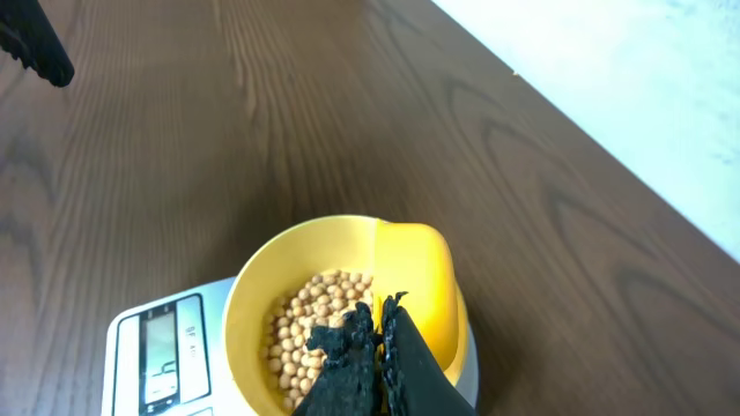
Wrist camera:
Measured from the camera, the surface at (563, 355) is 26.1 centimeters away.
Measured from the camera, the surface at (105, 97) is 41.8 centimeters away.
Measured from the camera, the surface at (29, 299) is 26.5 centimeters away.
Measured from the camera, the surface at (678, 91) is 33.0 centimeters away.
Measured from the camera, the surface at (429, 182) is 36.1 centimeters away.
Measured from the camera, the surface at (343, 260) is 24.0 centimeters away.
